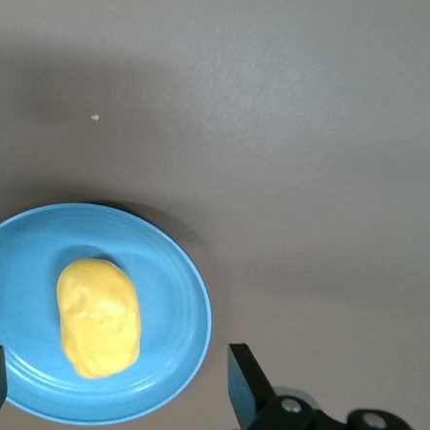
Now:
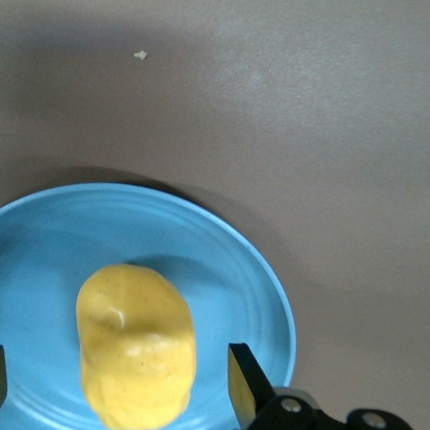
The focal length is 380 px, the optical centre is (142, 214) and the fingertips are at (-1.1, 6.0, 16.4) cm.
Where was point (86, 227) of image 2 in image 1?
[63, 233]
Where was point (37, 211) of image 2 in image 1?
[28, 223]
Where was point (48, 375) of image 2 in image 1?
[37, 348]
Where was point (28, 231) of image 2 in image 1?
[21, 237]
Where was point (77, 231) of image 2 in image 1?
[56, 235]
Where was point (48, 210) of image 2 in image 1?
[36, 222]
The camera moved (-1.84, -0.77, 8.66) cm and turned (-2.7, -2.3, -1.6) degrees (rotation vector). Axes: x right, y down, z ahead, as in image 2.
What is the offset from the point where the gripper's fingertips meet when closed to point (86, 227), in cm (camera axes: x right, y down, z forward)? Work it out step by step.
Same point in image 1: (63, 233)
Lens distortion: small
Without the rotation = (63, 233) rotated by (2.7, 2.3, 1.6) degrees = (79, 213)
Parallax in y = 213 - 227 = -14 px
Pixels from centre = 213 - 214 = -1 px
Depth = (focal length · move down - pixels from centre · move ahead) / parallax = (380 · (-0.77) - (-1) · 8.66) / (-14) = (-292.6 - (-8.66)) / (-14) = -283.94 / (-14) = 20.3 cm
Right of the camera = (x - centre x) · depth / focal length = (86 - 142) · 20.3 / 380 = -3.0 cm
Down from the camera = (y - centre y) · depth / focal length = (227 - 214) · 20.3 / 380 = 0.7 cm
From the fingertips = (right, down, depth) - fingertips = (-3.0, 0.7, 20.3) - (-1.1, 6.0, 16.4) = (-1.9, -5.3, 3.9) cm
If I closed now, would that point be between the fingertips? no
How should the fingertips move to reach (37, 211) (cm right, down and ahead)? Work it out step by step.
Same point in image 1: (28, 223)
Lens distortion: small
Without the rotation = (28, 223) rotated by (2.7, 2.3, 1.6) degrees = (44, 202)
Parallax in y = 202 - 211 = -9 px, too small to triangulate
Estimated depth ≈ 19.3 cm
Right of the camera = (x - centre x) · depth / focal length = (37 - 142) · 19.3 / 380 = -5.3 cm
Down from the camera = (y - centre y) · depth / focal length = (211 - 214) · 19.3 / 380 = -0.2 cm
From the fingertips = (right, down, depth) - fingertips = (-5.3, -0.2, 19.3) - (-1.1, 6.0, 16.4) = (-4.2, -6.2, 2.9) cm
If I closed now, would that point be between the fingertips? no
